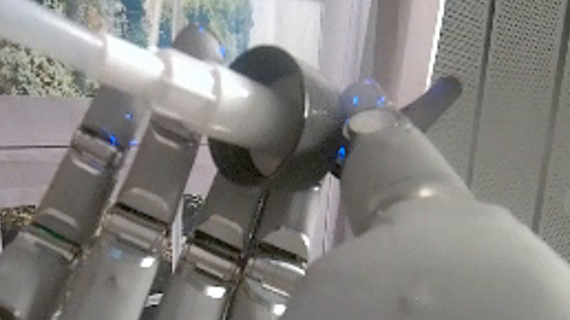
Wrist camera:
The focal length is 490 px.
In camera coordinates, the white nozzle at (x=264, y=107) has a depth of 4.9in.
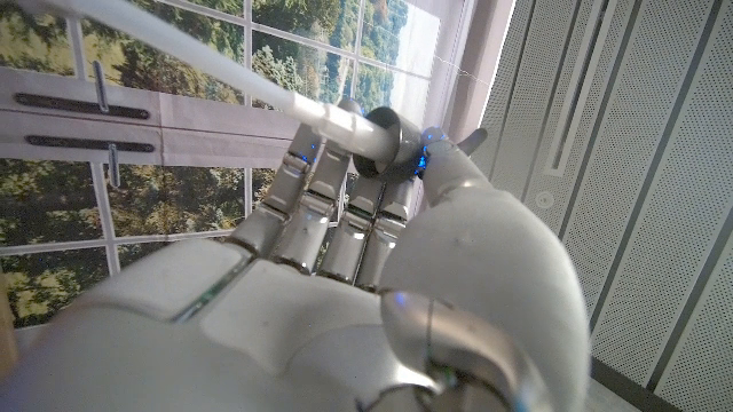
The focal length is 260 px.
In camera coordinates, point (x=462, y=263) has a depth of 2.4in.
